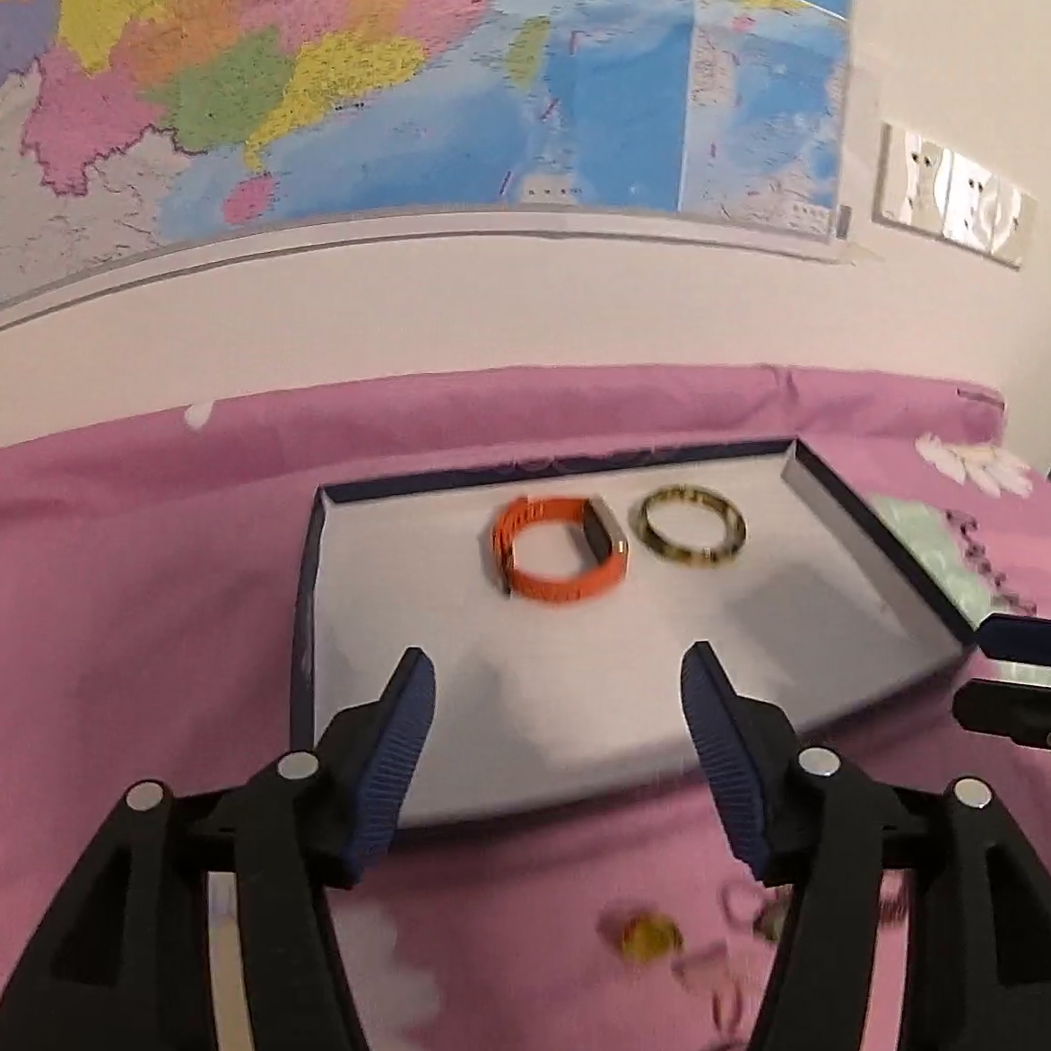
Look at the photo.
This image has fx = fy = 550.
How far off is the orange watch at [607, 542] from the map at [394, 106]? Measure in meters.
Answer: about 0.281 meters
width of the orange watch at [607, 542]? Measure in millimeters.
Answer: about 64 millimeters
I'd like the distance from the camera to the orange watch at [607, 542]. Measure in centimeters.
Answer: about 26.6 centimeters
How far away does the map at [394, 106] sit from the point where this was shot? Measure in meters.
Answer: about 0.247 meters
